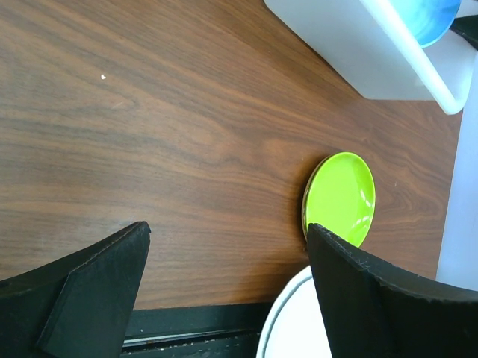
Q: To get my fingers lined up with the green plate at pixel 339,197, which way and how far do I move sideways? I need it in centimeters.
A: right by 14.9 cm
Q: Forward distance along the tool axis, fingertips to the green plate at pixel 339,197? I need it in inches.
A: 7.2 in
